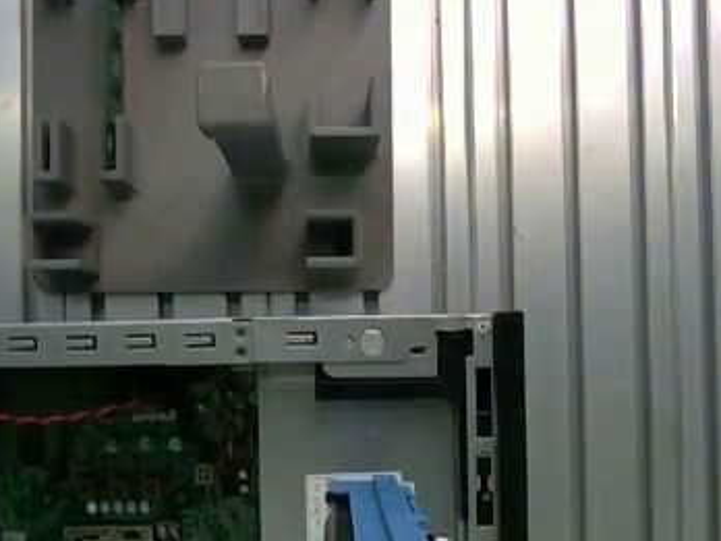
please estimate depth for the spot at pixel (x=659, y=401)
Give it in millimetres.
Approximately 477 mm.
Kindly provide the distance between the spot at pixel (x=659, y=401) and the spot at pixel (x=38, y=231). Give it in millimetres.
Approximately 363 mm.
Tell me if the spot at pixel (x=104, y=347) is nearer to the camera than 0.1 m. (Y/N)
N.
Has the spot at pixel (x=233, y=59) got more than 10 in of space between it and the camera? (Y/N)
Y.
